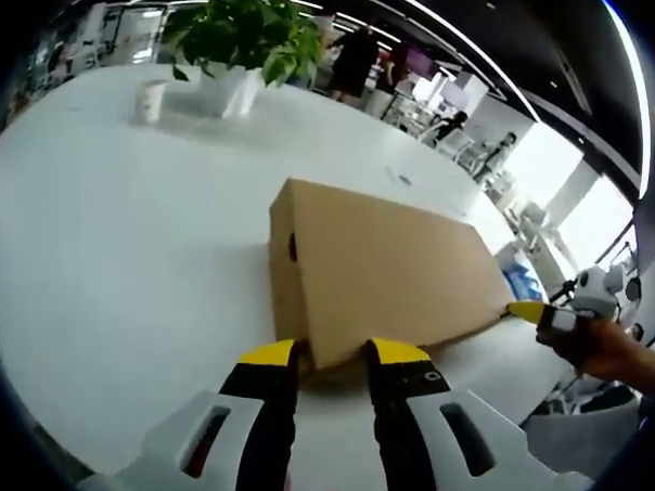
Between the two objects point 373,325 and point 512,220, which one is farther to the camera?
point 512,220

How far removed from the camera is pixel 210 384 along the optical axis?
0.466ft

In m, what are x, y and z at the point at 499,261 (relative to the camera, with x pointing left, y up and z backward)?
(-0.392, -0.040, -0.417)

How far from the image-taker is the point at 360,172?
1.543ft

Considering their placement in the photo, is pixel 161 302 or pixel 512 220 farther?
pixel 512 220

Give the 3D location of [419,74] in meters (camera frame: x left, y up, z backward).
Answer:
(-1.263, 2.400, -2.364)

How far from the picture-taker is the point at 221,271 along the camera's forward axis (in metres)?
0.212

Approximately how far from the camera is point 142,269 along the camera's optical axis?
0.171m

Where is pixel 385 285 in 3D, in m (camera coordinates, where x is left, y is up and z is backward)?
(-0.039, -0.028, -0.152)

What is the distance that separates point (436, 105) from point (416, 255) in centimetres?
419.8

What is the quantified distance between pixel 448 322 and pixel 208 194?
302 mm

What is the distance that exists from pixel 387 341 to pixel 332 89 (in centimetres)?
290.2

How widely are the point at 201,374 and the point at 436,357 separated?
0.259 metres

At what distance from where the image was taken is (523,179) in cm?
341.2

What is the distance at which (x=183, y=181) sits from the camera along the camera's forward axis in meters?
0.262

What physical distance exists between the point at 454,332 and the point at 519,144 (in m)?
5.889

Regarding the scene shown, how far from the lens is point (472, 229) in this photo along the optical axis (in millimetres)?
272

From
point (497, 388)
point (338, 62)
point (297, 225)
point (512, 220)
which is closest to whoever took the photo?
point (297, 225)

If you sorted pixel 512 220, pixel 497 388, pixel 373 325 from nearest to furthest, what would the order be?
1. pixel 373 325
2. pixel 497 388
3. pixel 512 220

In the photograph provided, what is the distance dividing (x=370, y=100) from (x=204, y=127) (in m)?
2.775

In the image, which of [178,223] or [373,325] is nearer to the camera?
[373,325]

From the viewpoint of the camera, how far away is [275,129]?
1.506ft

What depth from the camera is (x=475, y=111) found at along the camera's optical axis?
4.592 m
